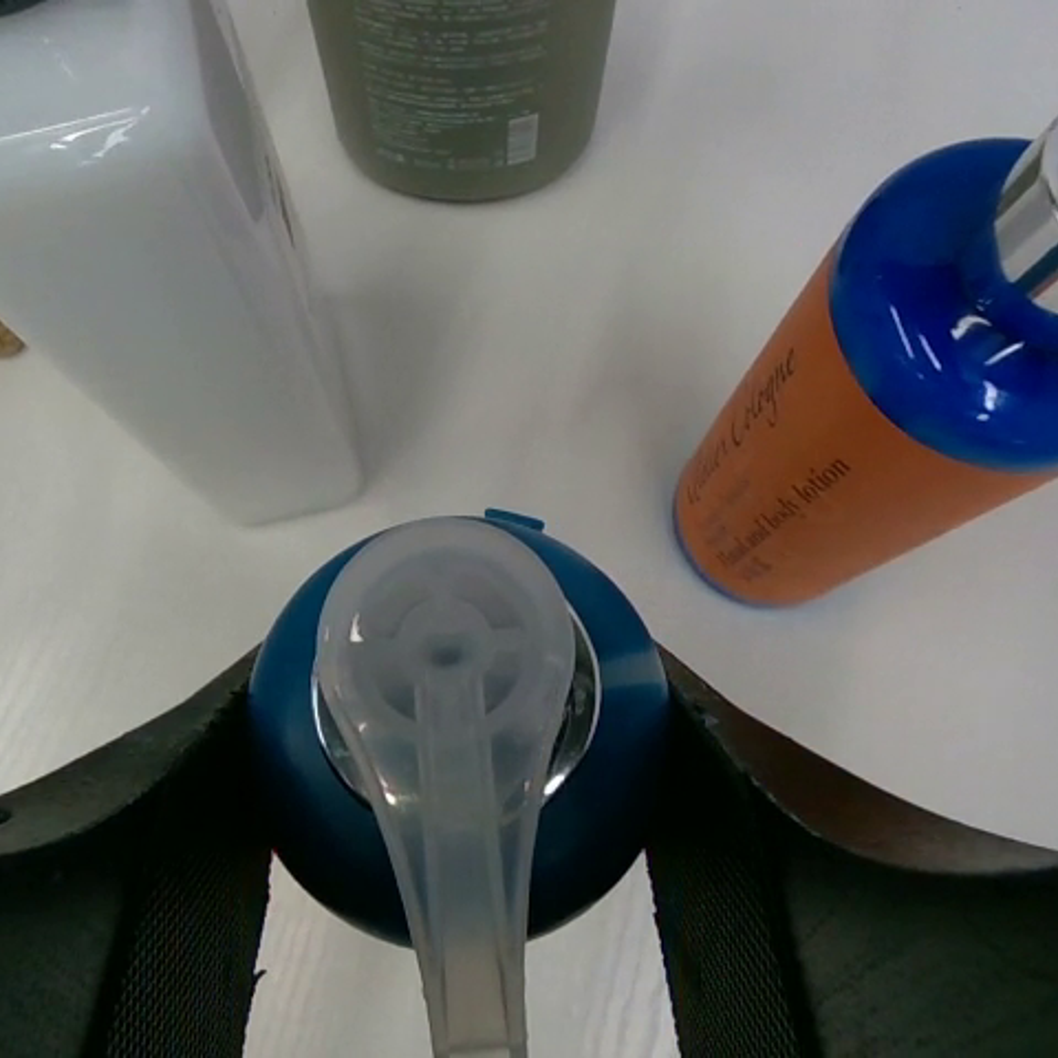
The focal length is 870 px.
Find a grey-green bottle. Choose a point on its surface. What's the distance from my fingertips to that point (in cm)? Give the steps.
Where the fingertips would meet: pixel (463, 654), depth ≈ 14.9 cm
Grey-green bottle: pixel (463, 98), depth ≈ 24.1 cm
Forward = object depth - fingertip depth = 24.1 - 14.9 = 9.2 cm
Right of the fingertips ≈ -0.2 cm
Down from the fingertips ≈ -14.3 cm
Total distance = √(forward² + right² + down²) = √(9.2² + (-0.2)² + (-14.3)²) = 17.0 cm
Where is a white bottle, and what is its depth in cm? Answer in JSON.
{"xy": [71, 153], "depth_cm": 11.0}
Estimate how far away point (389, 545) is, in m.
0.11
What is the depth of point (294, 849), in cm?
10.3
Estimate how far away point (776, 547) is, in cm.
20.3
